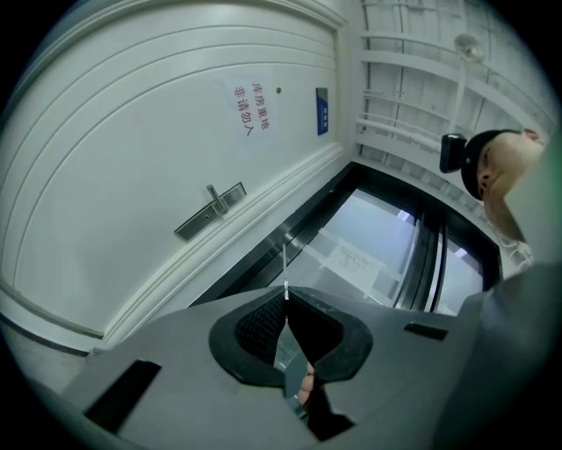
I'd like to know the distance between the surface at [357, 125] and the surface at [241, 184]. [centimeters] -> Looks like 124.1 centimeters.
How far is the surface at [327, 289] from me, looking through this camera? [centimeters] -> Depth: 68.3 centimeters.
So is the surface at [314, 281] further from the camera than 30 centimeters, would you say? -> yep
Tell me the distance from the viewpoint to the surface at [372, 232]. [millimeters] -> The camera is 863 millimeters from the surface at [372, 232].
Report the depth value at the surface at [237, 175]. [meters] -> Depth: 0.495 meters.
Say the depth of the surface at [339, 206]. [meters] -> I'd estimate 1.053 meters.
